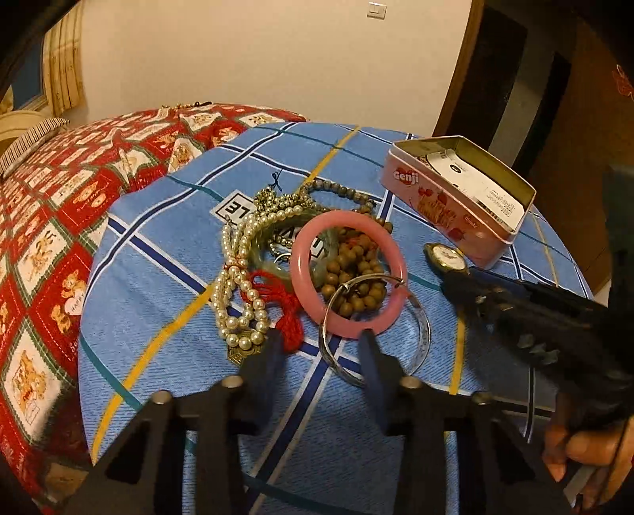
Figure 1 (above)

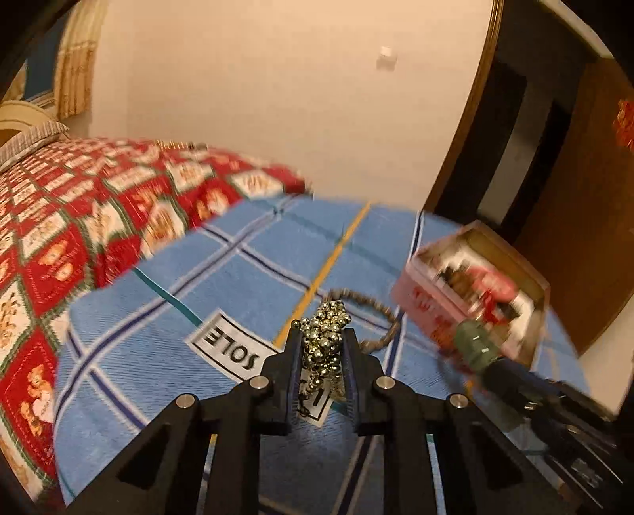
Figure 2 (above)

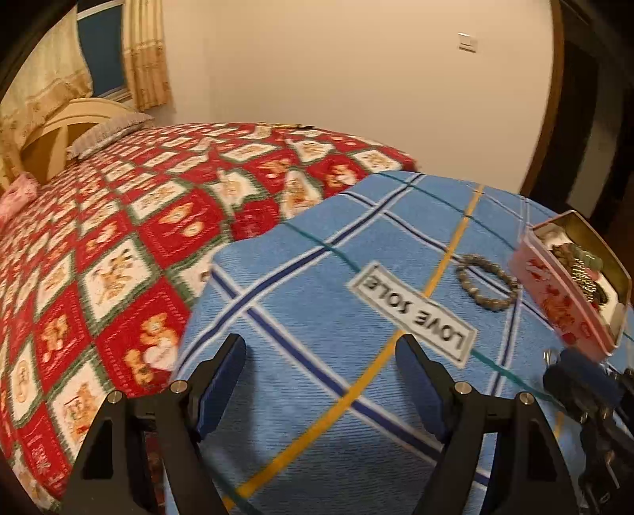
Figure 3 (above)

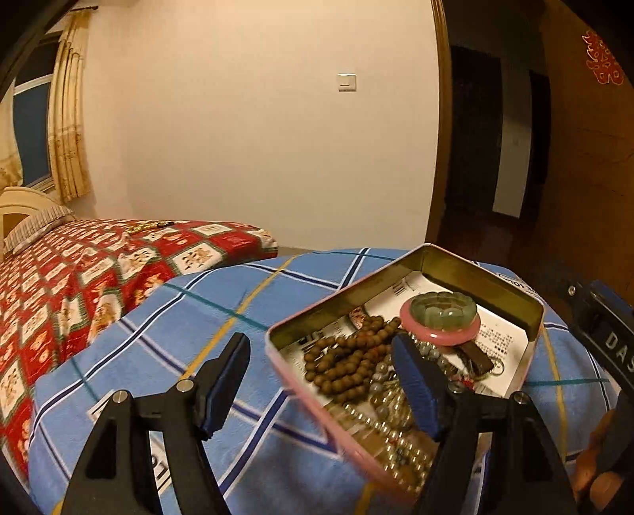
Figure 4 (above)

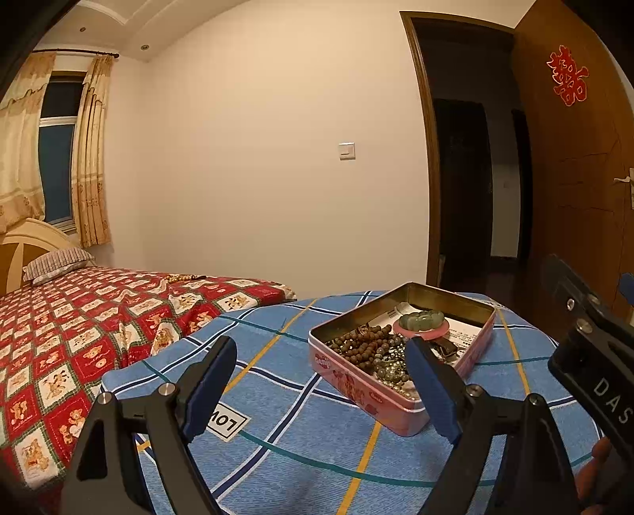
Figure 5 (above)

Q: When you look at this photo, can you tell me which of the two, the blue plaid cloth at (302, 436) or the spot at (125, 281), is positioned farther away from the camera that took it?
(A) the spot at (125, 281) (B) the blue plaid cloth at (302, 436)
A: (A) the spot at (125, 281)
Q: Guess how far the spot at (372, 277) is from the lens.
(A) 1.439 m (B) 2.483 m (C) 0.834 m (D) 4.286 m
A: (A) 1.439 m
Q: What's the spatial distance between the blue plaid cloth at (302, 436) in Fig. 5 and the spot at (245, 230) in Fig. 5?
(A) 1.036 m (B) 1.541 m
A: (B) 1.541 m
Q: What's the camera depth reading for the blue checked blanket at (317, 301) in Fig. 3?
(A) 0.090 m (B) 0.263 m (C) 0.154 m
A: (C) 0.154 m
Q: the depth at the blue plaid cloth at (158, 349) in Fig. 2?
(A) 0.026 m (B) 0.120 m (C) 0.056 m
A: (B) 0.120 m
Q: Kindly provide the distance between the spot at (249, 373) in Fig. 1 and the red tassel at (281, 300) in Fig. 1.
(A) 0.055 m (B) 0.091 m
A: (A) 0.055 m
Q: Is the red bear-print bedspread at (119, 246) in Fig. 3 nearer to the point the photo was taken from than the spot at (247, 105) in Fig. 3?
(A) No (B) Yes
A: (B) Yes
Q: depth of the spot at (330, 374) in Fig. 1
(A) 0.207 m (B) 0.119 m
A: (B) 0.119 m
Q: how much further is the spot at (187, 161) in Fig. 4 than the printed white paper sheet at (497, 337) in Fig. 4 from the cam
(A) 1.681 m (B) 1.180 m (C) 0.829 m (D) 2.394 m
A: (B) 1.180 m
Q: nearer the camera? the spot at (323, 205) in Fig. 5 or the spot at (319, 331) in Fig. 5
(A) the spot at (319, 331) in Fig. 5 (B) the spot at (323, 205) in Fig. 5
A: (A) the spot at (319, 331) in Fig. 5
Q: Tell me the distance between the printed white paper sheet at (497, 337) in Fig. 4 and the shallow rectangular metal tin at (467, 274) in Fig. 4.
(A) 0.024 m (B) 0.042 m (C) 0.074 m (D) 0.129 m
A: (C) 0.074 m
